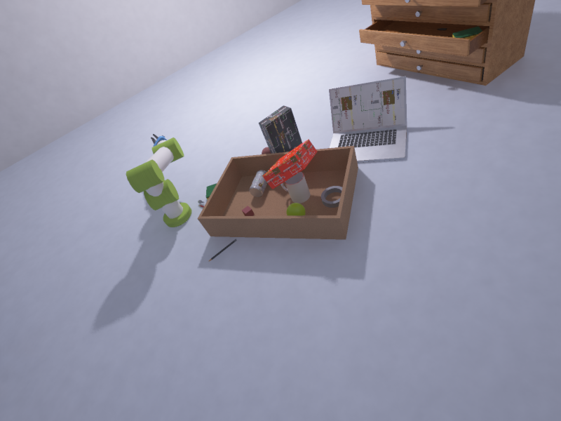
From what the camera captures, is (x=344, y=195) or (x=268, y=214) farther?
(x=268, y=214)

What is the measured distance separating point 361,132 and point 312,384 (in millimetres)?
1139

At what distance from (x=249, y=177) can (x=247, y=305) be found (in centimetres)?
70.8

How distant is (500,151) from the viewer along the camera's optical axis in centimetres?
123.5

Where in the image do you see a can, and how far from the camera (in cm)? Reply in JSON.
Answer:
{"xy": [258, 184], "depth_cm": 146.2}

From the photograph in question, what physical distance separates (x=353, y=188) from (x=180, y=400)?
37.52 inches

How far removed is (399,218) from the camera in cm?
117.0

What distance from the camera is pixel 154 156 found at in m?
1.464

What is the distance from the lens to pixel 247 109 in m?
2.169

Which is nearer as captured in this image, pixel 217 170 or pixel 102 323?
pixel 102 323

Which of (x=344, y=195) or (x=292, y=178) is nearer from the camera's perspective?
(x=344, y=195)

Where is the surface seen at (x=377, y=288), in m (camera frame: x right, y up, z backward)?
(0.305, -0.246, -1.013)

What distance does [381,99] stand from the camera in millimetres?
1504

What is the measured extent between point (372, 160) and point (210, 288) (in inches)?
34.08

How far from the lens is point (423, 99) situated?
1623 millimetres

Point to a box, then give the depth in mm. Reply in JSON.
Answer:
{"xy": [280, 130], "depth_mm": 1527}

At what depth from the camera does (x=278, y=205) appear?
141.6cm

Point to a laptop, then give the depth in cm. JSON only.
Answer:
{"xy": [371, 119], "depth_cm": 155.2}

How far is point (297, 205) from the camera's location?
127.4 cm

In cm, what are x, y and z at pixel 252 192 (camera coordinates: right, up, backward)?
(-12.7, 8.2, -148.0)
